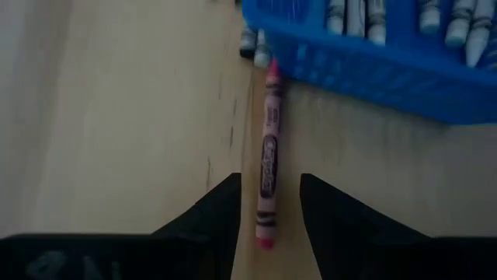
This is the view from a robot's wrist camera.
Up/down (gripper camera) from the tool axis to the magenta crayon at (267, 148): Up.
